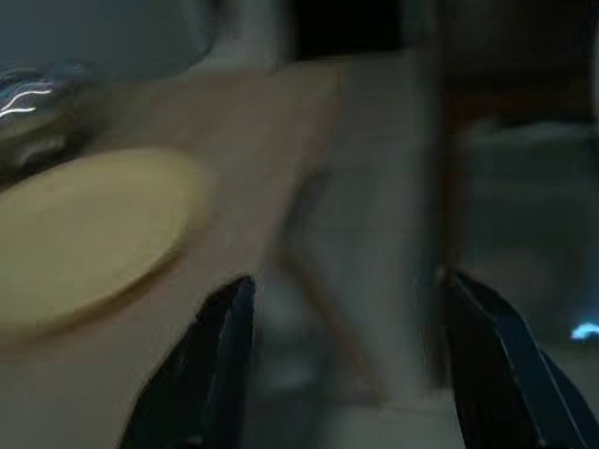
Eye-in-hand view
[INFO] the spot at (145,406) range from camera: 7 centimeters
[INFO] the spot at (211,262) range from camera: 33 centimeters
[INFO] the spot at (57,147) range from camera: 52 centimeters
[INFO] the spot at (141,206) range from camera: 40 centimeters
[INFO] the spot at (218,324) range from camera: 9 centimeters
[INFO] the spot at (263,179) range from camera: 40 centimeters
